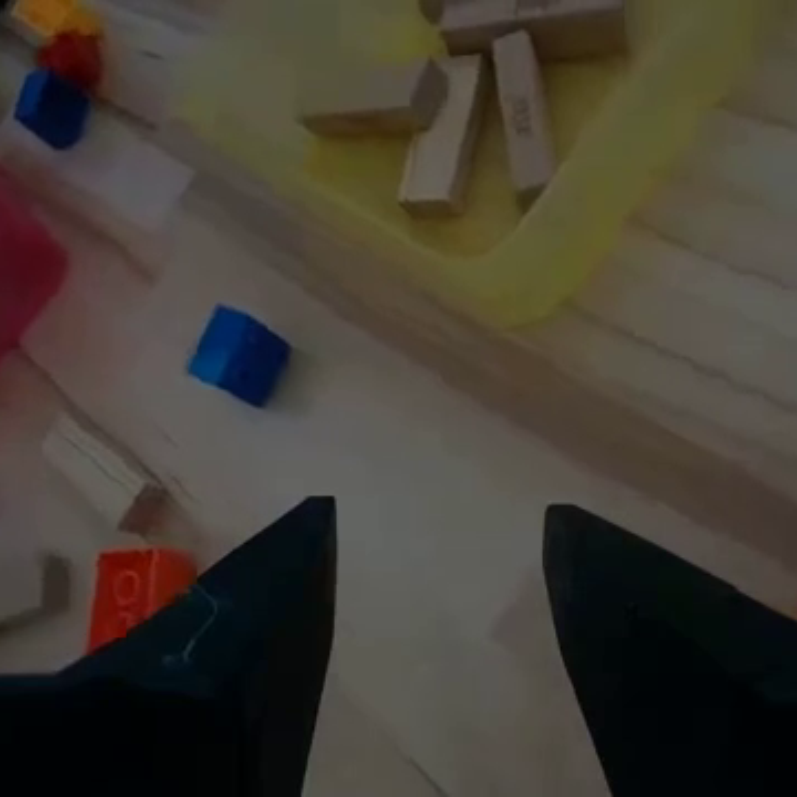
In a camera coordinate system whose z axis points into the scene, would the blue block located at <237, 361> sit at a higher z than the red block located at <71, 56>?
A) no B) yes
A) no
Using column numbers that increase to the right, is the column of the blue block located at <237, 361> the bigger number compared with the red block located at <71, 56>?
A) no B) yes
B) yes
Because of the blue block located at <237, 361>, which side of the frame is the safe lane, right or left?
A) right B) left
A) right
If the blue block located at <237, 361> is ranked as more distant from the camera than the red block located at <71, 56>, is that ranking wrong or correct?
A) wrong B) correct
A) wrong
